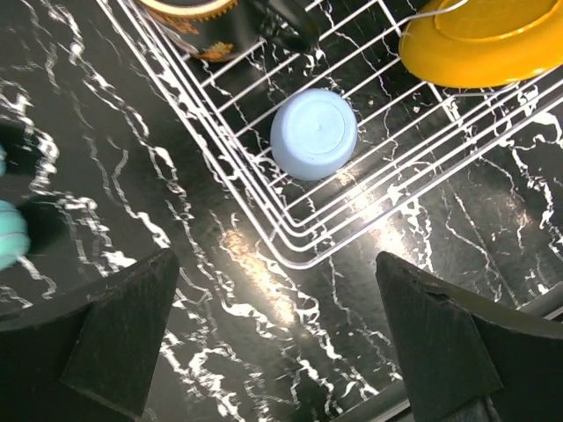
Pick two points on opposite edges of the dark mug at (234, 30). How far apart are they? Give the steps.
Actual size ≈ 12.1 cm
Edges: (164, 30), (318, 30)
Size in the image = 318 - 164 = 154 px
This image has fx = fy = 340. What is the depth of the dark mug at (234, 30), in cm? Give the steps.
Depth = focal length * actual size / size in the image = 340 * 12.1 / 154 = 26.7 cm
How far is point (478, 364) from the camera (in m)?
0.075
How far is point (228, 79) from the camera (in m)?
0.358
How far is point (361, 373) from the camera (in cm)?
39.9
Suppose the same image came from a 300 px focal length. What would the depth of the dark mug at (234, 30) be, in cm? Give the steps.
Depth = focal length * actual size / size in the image = 300 * 12.1 / 154 = 23.6 cm
